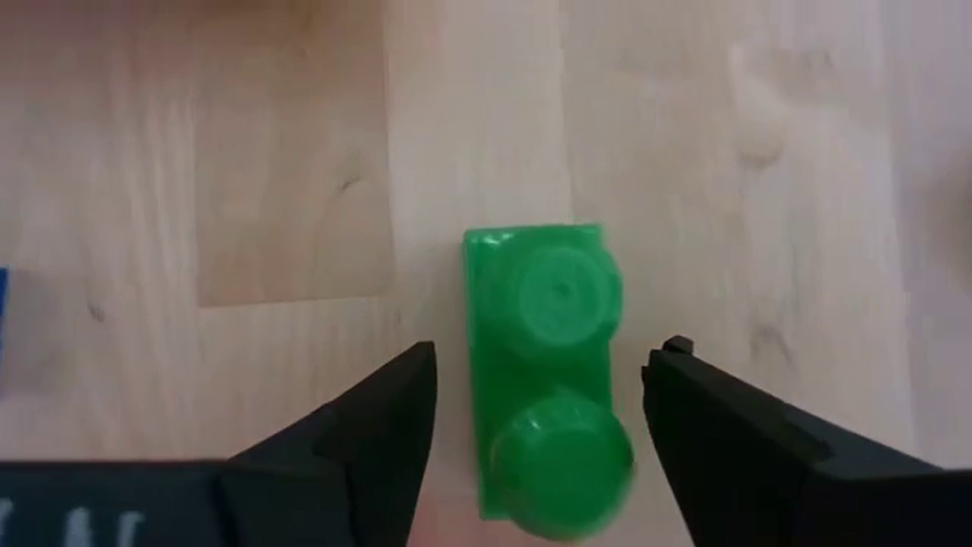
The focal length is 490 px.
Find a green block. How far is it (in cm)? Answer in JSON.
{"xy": [541, 271], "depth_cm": 8.6}
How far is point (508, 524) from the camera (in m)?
0.121
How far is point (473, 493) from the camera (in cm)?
12.1
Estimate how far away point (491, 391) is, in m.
0.098
